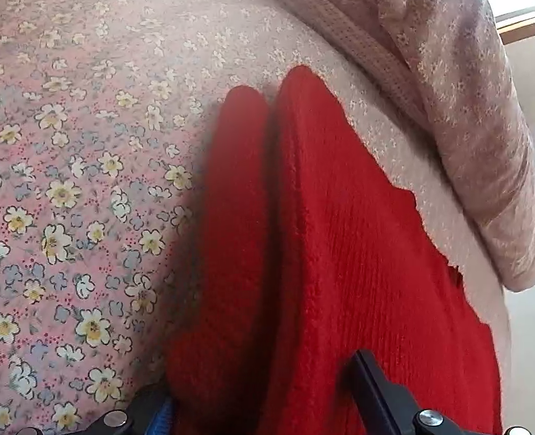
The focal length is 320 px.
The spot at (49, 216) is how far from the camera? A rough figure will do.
3 in
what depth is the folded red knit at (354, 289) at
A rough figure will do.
5 in
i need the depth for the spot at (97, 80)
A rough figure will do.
4 in
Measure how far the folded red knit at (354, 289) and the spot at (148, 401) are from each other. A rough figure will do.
3 in
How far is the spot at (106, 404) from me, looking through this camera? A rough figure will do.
3 in
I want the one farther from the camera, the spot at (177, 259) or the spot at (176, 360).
the spot at (177, 259)
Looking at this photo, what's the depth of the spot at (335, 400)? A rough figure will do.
4 in
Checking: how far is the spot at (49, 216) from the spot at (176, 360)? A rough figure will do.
2 in
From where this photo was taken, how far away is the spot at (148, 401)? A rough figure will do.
3 in
